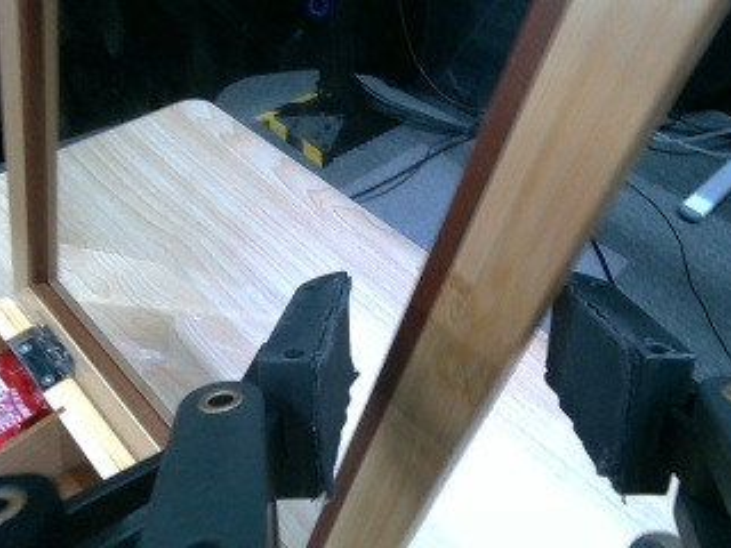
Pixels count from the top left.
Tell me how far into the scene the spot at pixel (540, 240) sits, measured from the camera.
Estimated at 6.7cm.
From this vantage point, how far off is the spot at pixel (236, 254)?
That's 38.1cm.
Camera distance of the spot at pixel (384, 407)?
The depth is 9.1cm.
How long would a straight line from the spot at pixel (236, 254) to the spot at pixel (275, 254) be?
Around 2.9cm.
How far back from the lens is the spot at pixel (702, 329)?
Roughly 110.7cm.
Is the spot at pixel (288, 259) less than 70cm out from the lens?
yep
